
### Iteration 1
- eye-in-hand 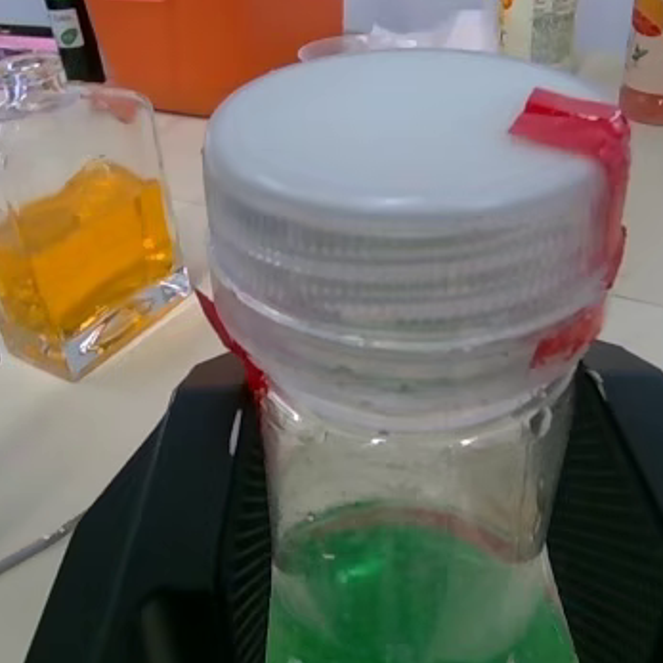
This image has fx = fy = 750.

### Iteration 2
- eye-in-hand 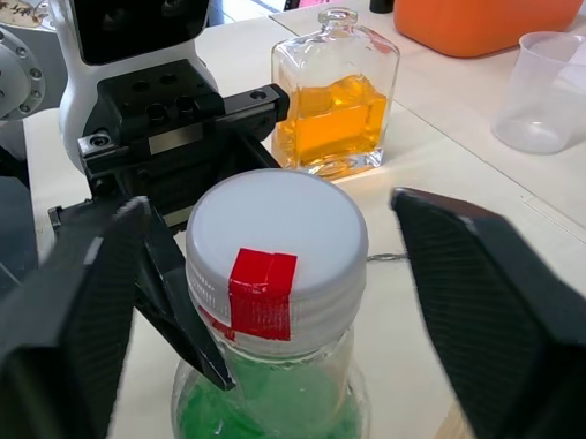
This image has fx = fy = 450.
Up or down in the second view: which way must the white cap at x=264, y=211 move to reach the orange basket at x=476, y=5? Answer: Up
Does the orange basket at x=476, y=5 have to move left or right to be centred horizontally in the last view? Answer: Left
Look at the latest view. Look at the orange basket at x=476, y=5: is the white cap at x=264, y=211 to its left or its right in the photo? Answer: Left
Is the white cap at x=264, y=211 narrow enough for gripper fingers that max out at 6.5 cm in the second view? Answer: Yes
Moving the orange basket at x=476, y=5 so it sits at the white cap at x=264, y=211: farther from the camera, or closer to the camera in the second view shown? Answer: Closer
